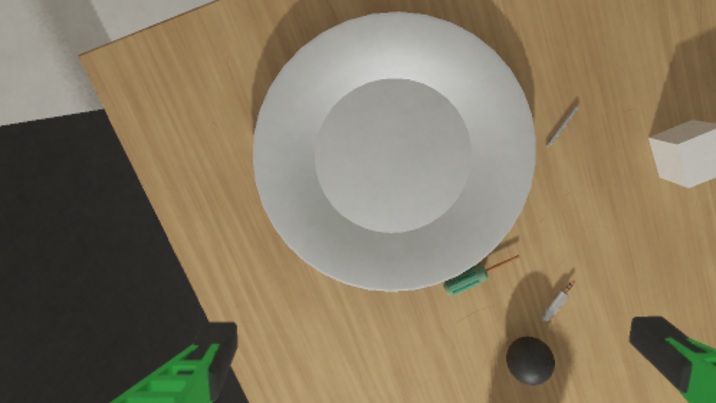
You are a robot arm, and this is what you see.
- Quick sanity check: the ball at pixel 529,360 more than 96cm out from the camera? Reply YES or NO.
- NO
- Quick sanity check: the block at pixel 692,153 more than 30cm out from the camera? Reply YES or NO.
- YES
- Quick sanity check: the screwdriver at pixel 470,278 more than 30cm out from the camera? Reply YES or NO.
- YES
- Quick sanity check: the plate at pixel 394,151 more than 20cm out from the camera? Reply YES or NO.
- YES
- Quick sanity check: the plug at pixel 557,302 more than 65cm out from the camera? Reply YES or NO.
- NO
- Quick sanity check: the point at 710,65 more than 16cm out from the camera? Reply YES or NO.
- YES
